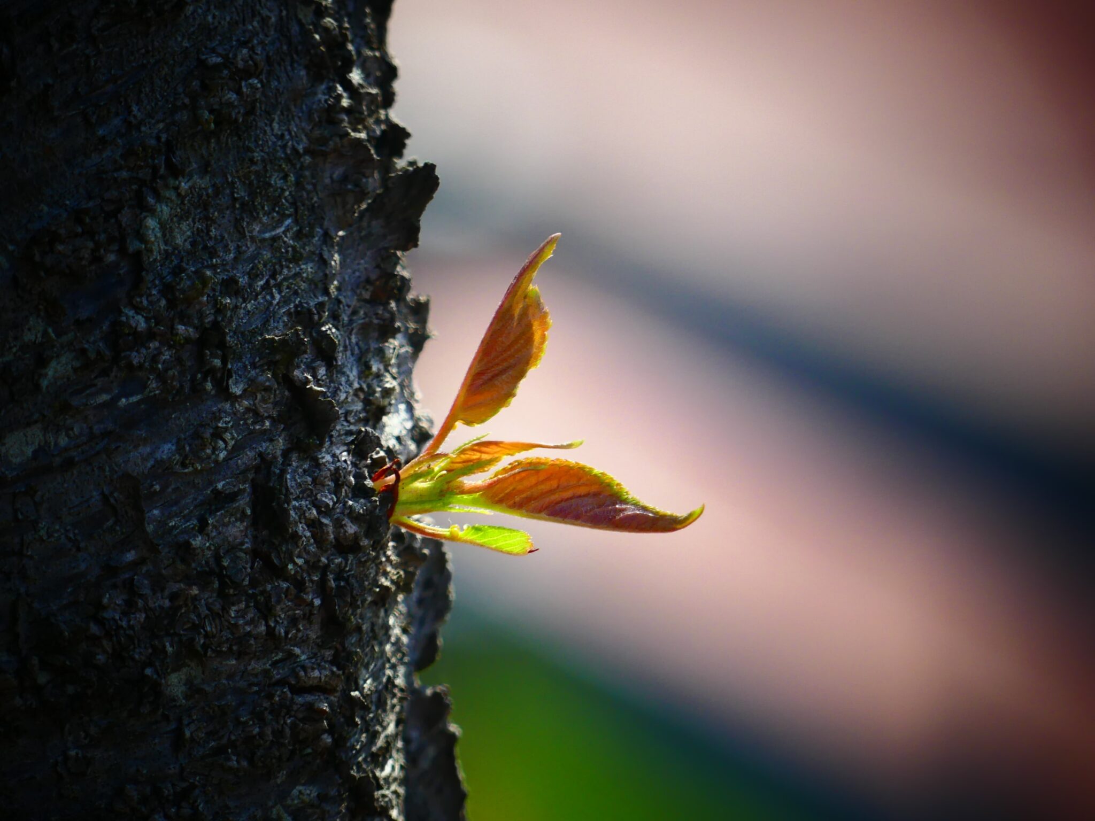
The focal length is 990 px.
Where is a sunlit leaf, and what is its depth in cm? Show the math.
Location: (567, 497)
Endpoints: (462, 482), (694, 519)
Size in pixels = √((694 - 462)² + (519 - 482)²) = 235 px
Physical size ≈ 3.2 cm
Distance from the camera = focal length × physical size / size in pixels = 990 × 3.2 / 235 = 13.5 cm
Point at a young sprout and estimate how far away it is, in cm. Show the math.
Location: (484, 454)
Endpoints: (510, 284), (530, 550)
Size in pixels = √((530 - 510)² + (550 - 284)²) = 267 px
Physical size ≈ 3.6 cm
Distance from the camera = focal length × physical size / size in pixels = 990 × 3.6 / 267 = 13.3 cm
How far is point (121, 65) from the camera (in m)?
0.13
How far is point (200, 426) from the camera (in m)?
0.13
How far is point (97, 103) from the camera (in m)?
0.12
